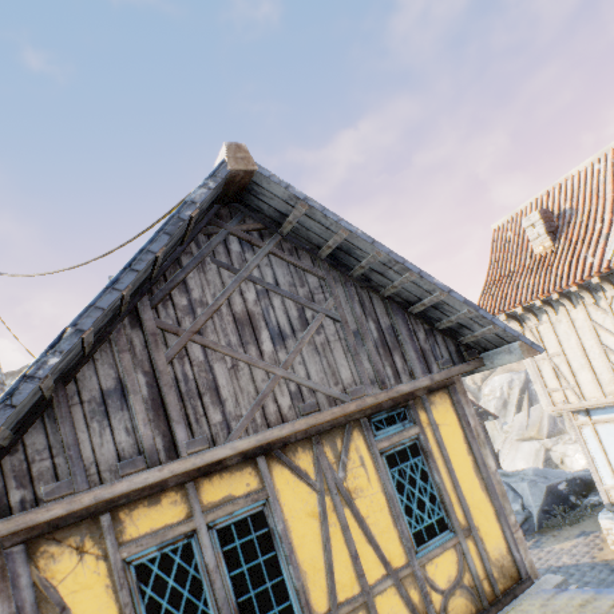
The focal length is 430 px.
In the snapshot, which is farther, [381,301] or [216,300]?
[381,301]

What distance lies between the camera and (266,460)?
14.8 ft

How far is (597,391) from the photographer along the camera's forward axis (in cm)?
1065

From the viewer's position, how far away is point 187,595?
12.1ft

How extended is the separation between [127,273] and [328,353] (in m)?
2.42

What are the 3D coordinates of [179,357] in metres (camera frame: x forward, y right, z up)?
(4.26, -1.29, -0.52)

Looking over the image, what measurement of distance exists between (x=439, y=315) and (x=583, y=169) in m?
9.25

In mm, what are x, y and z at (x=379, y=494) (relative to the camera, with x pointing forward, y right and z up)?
(4961, 860, -2256)

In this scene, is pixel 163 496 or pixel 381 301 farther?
pixel 381 301

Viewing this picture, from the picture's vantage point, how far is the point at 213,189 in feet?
14.4

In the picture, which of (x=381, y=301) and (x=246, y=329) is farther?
(x=381, y=301)

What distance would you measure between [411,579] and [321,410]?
2.28 meters

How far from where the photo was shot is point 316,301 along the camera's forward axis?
527 cm

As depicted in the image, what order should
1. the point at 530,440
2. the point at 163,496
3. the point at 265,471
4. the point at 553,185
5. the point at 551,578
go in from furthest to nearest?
the point at 530,440, the point at 553,185, the point at 551,578, the point at 265,471, the point at 163,496

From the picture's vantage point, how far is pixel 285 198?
493cm

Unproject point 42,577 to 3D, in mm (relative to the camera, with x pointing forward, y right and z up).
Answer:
(3285, -2199, -2238)

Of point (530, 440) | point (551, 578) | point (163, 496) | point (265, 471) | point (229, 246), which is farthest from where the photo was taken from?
point (530, 440)

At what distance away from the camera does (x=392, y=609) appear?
4.51 metres

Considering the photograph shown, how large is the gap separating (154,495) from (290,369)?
1.89 meters

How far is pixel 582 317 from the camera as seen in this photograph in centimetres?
1072

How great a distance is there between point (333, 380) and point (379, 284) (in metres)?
1.48

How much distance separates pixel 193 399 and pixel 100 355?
0.95 m

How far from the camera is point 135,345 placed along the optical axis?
162 inches
